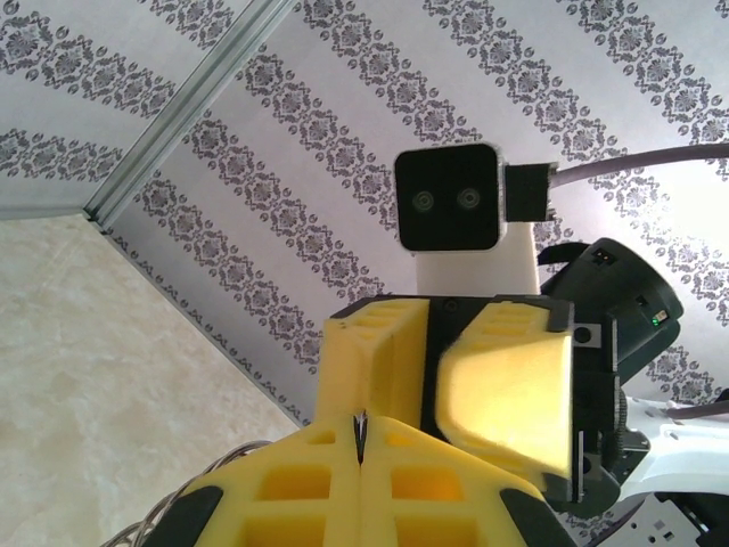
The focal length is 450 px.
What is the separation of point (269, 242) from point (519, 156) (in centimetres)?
41.7

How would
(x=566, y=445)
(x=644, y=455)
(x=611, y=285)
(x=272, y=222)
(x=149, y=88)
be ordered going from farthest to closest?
(x=272, y=222) → (x=149, y=88) → (x=644, y=455) → (x=611, y=285) → (x=566, y=445)

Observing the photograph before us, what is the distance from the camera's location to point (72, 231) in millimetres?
623

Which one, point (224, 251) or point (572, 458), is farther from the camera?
point (224, 251)

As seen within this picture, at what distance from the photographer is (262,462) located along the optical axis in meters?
0.07

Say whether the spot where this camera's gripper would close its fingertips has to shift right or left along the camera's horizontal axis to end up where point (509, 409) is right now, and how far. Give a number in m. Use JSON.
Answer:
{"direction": "right", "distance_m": 0.034}

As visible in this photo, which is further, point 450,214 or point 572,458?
point 450,214

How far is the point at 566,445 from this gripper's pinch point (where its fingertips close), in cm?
5.1

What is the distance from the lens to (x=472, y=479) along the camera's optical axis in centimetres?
6.7

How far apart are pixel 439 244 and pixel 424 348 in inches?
1.90

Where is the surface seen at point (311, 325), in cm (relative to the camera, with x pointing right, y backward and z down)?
(-7.7, -76.0, 8.1)

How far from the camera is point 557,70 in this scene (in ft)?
2.13

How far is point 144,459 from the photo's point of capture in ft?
1.44

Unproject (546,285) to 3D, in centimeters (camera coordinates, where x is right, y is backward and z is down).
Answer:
(10.3, -24.2, 0.4)

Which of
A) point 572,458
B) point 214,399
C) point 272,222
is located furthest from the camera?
point 272,222

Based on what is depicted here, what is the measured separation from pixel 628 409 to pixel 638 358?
8.1 cm

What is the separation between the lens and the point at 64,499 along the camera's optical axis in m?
0.36

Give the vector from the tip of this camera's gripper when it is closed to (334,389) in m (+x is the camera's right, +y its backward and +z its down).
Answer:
(-0.007, -0.027, -0.004)

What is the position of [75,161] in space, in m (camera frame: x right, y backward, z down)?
(-0.397, -0.626, -0.164)

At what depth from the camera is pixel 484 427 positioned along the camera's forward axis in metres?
0.10

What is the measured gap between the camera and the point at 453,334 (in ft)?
0.57

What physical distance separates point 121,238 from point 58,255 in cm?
20.9

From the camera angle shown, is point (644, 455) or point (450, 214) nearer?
point (450, 214)

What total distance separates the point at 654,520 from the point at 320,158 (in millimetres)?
608

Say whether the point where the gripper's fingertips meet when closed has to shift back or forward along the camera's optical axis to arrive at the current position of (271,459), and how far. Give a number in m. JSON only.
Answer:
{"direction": "back", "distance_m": 0.021}

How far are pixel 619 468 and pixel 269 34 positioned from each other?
704 mm

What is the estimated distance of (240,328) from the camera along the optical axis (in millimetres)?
775
